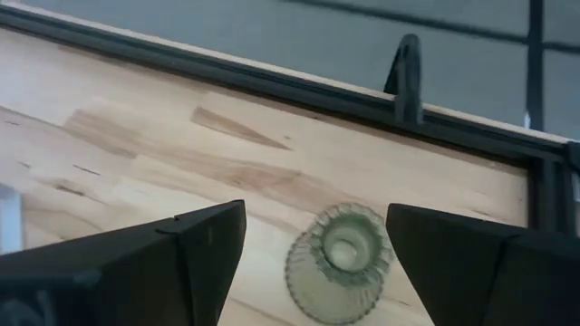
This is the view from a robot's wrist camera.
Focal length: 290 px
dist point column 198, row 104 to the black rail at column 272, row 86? 7.6 centimeters
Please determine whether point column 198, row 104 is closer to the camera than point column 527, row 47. yes
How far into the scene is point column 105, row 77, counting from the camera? 31.4 centimeters
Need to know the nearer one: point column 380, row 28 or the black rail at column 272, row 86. the black rail at column 272, row 86
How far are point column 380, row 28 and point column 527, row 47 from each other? 70.2 centimeters
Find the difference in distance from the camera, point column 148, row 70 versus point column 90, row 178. 6.1 centimeters
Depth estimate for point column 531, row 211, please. 22.5 centimeters
